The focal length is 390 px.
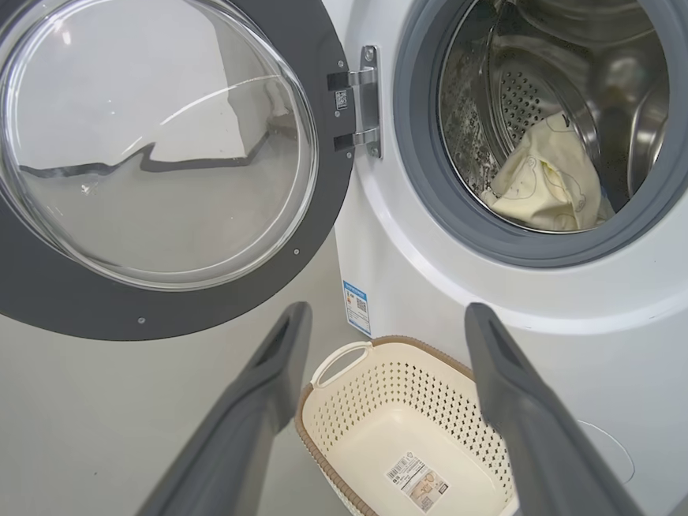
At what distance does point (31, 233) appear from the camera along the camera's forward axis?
34.6 centimetres

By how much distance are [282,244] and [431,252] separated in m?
0.203

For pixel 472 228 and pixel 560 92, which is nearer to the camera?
pixel 472 228

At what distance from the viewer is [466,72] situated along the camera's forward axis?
24.73 inches

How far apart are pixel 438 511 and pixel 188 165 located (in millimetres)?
497

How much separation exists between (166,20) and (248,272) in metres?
0.265

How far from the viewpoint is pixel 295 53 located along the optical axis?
401mm

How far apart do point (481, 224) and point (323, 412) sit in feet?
1.083

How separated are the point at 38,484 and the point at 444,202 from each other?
0.705 meters

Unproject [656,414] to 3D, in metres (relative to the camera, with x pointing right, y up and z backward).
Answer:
(0.314, -0.158, -0.362)

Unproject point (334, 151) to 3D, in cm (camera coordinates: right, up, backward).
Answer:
(-1.2, 13.2, -48.1)

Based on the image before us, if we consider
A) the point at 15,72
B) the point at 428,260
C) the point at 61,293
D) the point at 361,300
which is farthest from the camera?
the point at 361,300

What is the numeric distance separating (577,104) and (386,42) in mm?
376

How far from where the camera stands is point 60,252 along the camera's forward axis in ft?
1.179

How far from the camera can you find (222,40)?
341 mm

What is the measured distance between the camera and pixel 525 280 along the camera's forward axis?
436mm

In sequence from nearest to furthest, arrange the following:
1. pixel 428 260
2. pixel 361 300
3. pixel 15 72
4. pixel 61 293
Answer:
pixel 15 72
pixel 61 293
pixel 428 260
pixel 361 300

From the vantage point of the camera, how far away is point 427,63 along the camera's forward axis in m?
0.434

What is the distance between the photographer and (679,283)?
0.310 meters

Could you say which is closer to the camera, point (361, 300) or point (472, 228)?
point (472, 228)

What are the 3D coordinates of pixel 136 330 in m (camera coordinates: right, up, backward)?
(-0.225, -0.079, -0.438)

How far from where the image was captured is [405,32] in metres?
0.410

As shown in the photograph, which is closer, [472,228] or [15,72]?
[15,72]
